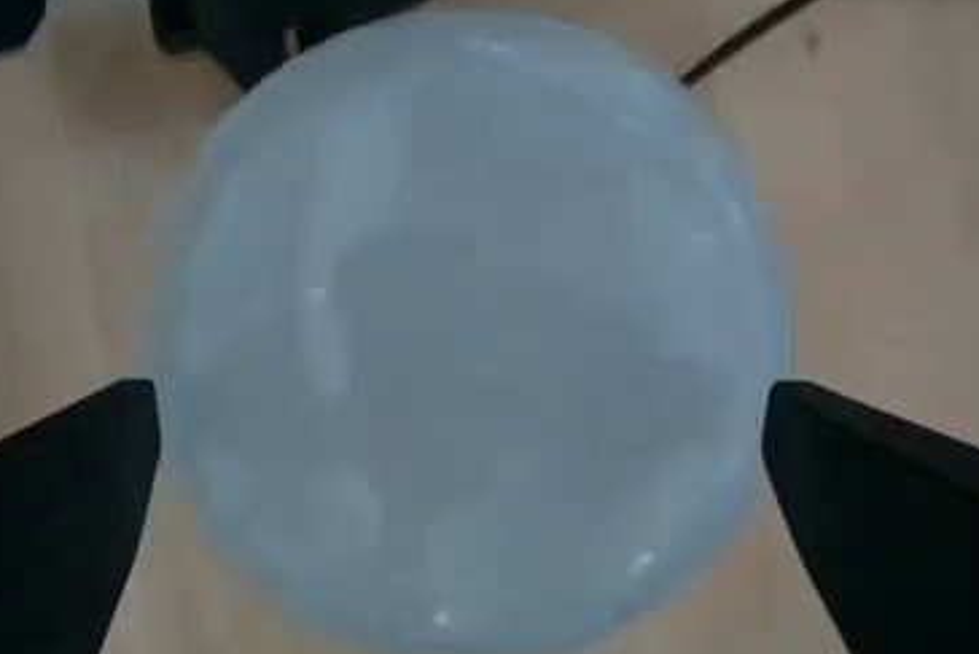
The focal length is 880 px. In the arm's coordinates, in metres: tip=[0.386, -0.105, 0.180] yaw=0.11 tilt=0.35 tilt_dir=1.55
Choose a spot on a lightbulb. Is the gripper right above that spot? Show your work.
Lightbulb: at (472, 305)
Spot straight below the gripper: (438, 376)
Gap right in the image ≈ 0.005 m
Gap up in the image ≈ 0.010 m
Image right, in the arm's axes = (cos(yaw), sin(yaw)) = (cos(0.11), sin(0.11)) = (0.994, 0.110)
Image up, in the arm's axes = (-sin(yaw), cos(yaw)) = (-0.110, 0.994)
Move = gap right × image right + gap up × image up = 0.005 × (0.994, 0.110) + 0.010 × (-0.110, 0.994) = (0.004, 0.010) m
Target = tip + move = (0.386, -0.105) + (0.004, 0.010) = (0.390, -0.095) m
Length of the move = √(0.004² + 0.010²) = 0.011 m
Lined up (within 0.02 m)? 0.011 < 0.02, so yes
